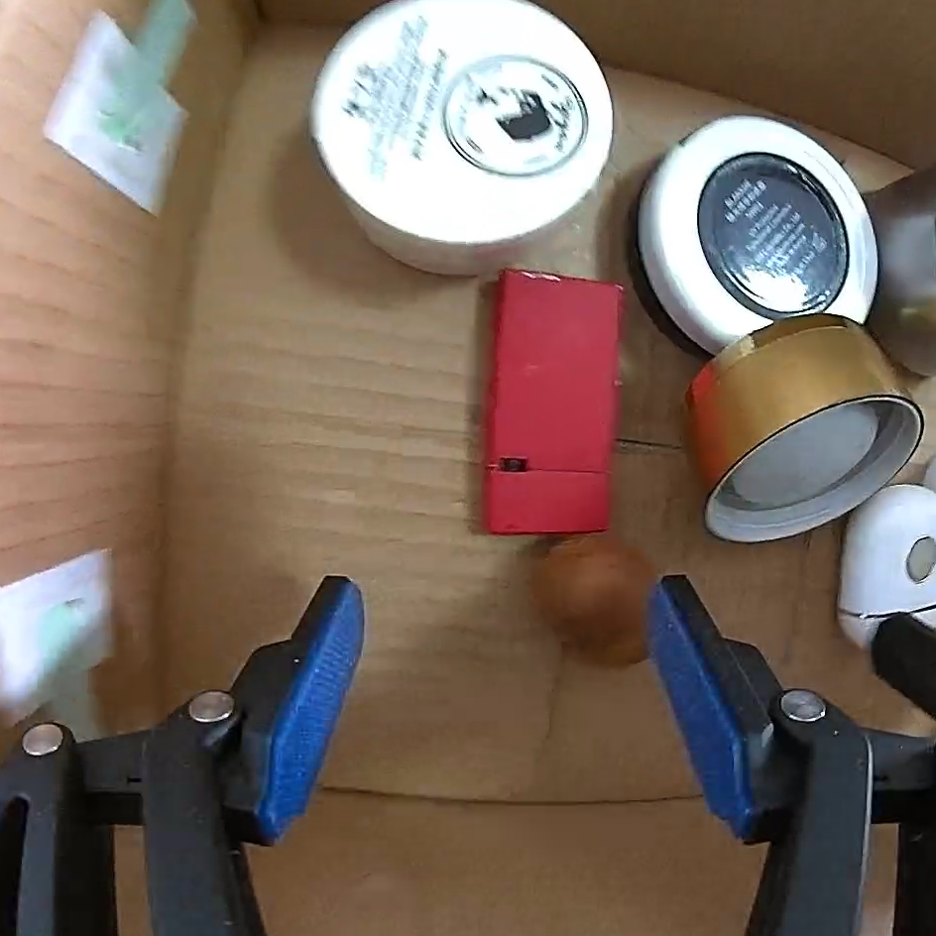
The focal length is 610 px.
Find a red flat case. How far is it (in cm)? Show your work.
Pixel: (553, 404)
Edges: (544, 534), (558, 276)
Span in pixels = √((558 − 544)² + (534 − 276)²) = 258 px
Real span ≈ 6.7 cm
Distance from the camera = focal length × real span / span in pixels = 610 × 6.7 / 258 = 15.8 cm
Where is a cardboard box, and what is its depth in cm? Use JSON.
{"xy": [3, 369], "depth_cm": 8.2}
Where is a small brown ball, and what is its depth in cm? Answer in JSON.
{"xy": [595, 597], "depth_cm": 14.6}
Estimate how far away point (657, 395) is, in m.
0.170
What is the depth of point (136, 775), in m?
0.062
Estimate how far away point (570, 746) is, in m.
0.170
